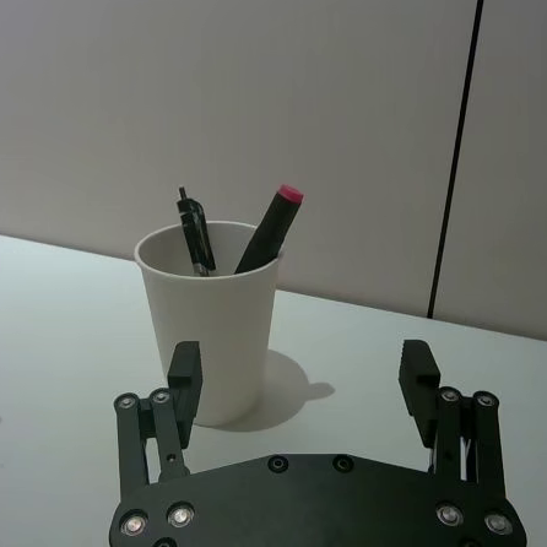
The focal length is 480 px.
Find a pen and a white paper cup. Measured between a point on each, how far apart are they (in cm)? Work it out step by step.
Pen: at (261, 252), depth ≈ 28.1 cm
White paper cup: at (223, 313), depth ≈ 26.5 cm
Difference in the image plane ≈ 4.0 cm
Depth difference = 28.1 − 26.5 = 1.6 cm
Distance = √(difference in the image plane² + depth difference²) = √(4.0² + 1.6²) = 4.3 cm
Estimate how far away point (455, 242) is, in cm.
41.0
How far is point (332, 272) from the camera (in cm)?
46.2
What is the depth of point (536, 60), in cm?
33.9
